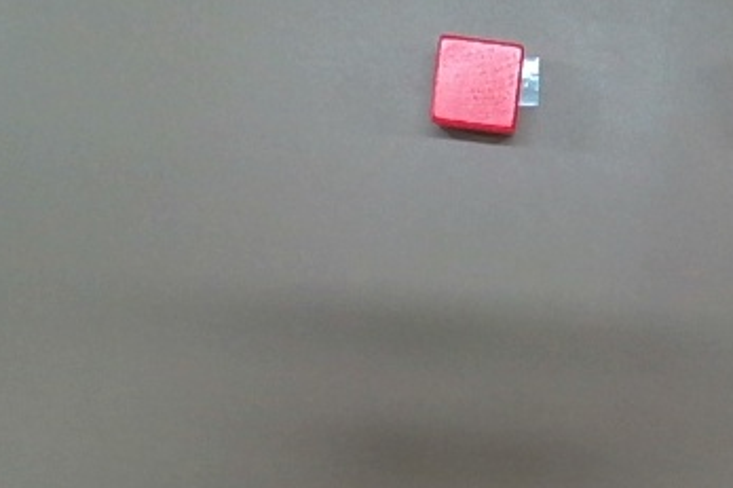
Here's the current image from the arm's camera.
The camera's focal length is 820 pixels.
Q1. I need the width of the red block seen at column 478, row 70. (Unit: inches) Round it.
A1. About 2 inches.

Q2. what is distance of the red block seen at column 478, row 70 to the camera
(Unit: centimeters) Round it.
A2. About 47 centimeters.

